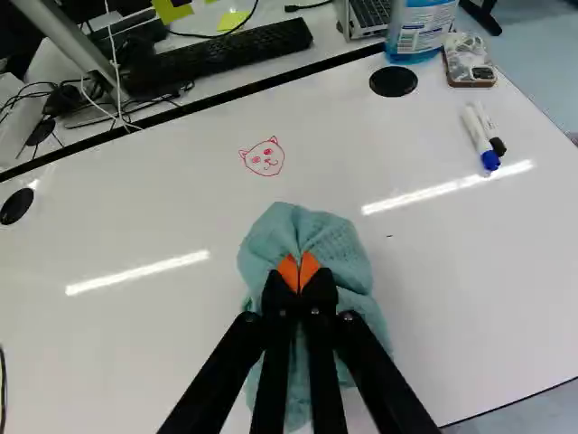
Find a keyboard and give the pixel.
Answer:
(220, 54)

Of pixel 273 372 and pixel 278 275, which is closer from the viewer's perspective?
pixel 273 372

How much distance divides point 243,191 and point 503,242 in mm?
384

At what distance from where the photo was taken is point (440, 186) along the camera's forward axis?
322 millimetres

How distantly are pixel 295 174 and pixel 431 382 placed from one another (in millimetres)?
330

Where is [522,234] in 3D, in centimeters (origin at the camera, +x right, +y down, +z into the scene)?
(29.8, 1.2, 27.8)

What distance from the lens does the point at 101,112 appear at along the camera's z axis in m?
0.50

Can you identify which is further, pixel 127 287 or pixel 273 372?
pixel 127 287

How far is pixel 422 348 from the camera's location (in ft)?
0.81

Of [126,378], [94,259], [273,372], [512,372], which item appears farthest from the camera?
[94,259]

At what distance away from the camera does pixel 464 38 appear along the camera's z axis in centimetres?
42.7

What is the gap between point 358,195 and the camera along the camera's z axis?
33.6 cm

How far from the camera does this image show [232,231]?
0.34 metres

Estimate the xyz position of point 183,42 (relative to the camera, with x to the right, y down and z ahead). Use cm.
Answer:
(-31.1, -50.0, 57.8)

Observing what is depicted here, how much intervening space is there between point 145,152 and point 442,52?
0.65 metres

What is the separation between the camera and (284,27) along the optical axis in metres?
0.50

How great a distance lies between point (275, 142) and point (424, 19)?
33.2cm

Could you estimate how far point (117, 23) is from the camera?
0.63 metres
